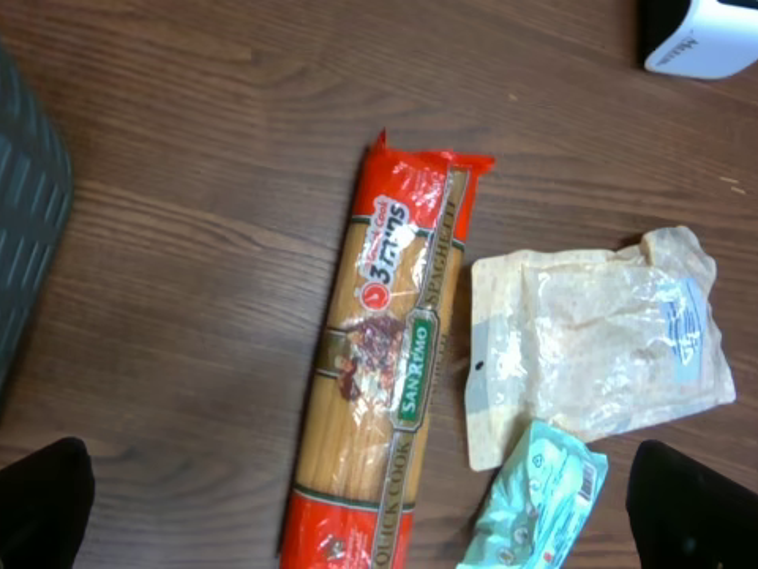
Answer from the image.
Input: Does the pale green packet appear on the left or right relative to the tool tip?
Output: right
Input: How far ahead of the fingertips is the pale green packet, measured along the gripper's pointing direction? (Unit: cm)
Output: 18.7
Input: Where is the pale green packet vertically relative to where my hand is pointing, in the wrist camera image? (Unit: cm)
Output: down: 21.0
